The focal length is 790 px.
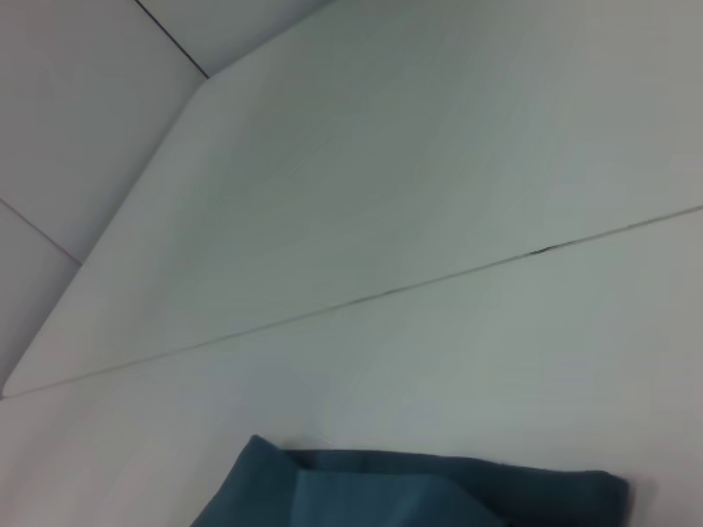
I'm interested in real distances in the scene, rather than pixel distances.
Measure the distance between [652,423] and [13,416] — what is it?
2.298ft

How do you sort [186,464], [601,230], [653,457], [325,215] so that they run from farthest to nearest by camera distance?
[325,215]
[186,464]
[601,230]
[653,457]

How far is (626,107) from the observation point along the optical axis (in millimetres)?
500

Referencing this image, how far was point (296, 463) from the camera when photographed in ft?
1.524

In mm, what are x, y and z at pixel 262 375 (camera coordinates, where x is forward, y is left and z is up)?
(566, 64, -80)

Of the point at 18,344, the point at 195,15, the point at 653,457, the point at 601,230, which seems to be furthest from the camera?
the point at 195,15

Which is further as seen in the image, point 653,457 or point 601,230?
point 601,230

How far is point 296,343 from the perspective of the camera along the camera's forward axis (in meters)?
0.566

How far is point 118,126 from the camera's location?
3.899ft

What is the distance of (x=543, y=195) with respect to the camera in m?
0.494

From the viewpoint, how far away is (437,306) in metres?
0.487

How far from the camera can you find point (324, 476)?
0.438m

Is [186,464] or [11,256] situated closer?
[186,464]

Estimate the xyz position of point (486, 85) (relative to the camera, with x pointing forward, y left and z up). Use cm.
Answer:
(64.3, -10.9, 14.4)

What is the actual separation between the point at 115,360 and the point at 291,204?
0.226 metres

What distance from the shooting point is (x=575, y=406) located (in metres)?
0.369

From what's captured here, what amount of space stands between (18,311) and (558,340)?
819mm

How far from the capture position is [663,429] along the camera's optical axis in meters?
0.332

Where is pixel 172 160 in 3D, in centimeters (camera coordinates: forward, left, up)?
(111.3, 25.2, 14.6)

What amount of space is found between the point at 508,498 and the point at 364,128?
45.9 cm

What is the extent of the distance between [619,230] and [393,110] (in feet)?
1.122

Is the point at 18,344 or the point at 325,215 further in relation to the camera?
the point at 18,344

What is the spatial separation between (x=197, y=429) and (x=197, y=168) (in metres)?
0.505
